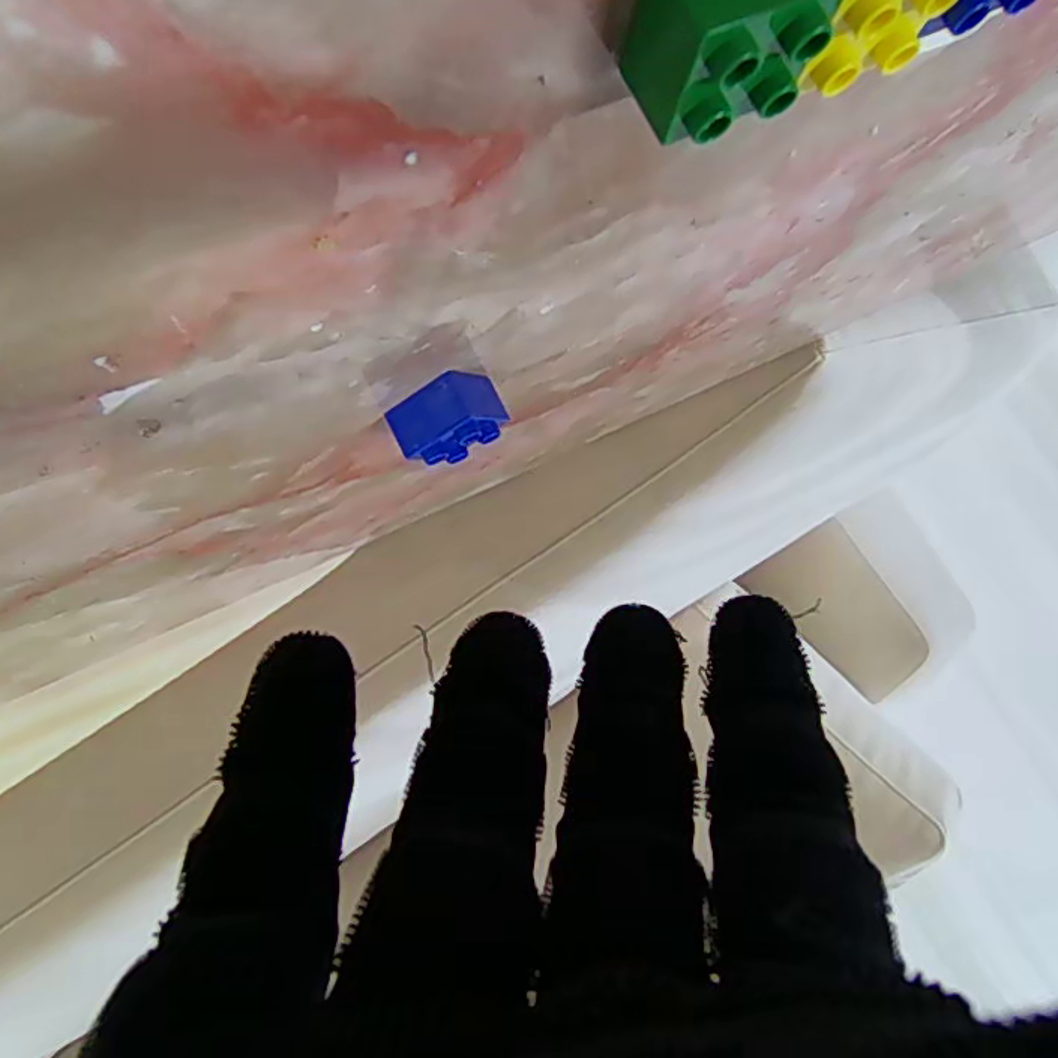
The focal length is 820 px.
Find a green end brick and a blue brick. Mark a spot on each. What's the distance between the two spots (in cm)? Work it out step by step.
Green end brick: pixel (724, 44), depth ≈ 14.8 cm
Blue brick: pixel (449, 419), depth ≈ 29.0 cm
Gap across the image ≈ 9.4 cm
Depth gap = 29.0 − 14.8 = 14.2 cm
Total distance = √(gap across the image² + depth gap²) = √(9.4² + 14.2²) = 17.0 cm
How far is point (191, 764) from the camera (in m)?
0.429
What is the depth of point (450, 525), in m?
0.501
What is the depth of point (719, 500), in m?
0.556
